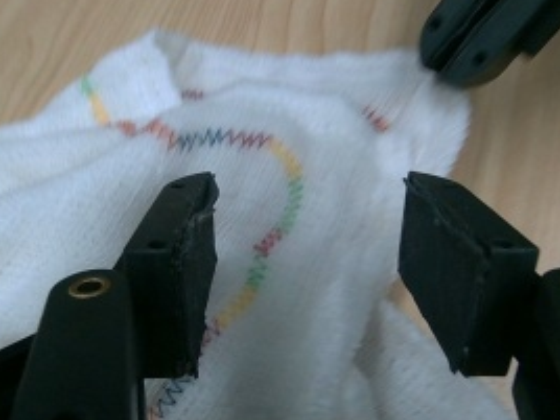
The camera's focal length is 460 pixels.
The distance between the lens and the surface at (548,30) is 11.8 centimetres.
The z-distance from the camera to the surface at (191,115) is 12.3 centimetres.
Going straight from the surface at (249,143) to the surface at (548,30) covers 8.3 centimetres.
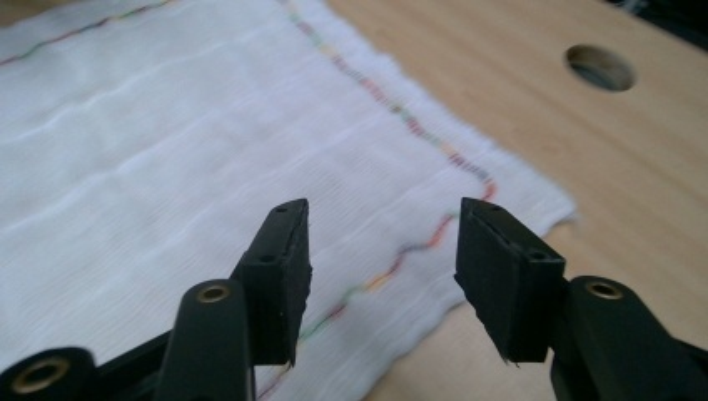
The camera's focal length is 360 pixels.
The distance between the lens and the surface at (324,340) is 14.5 centimetres.
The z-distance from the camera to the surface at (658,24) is 152.1 centimetres.
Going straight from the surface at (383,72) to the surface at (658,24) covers 192.7 centimetres.
